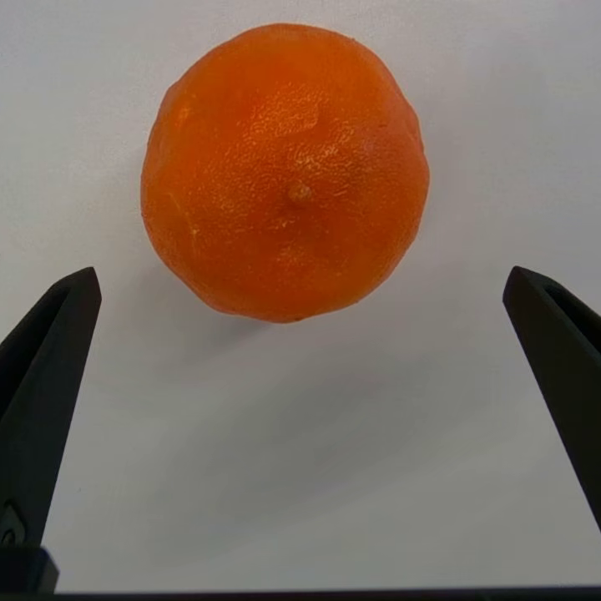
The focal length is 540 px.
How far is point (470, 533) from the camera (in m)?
0.222
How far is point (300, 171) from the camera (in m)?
0.112
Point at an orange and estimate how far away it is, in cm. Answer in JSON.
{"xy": [285, 165], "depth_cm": 11.1}
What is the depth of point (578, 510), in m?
0.217
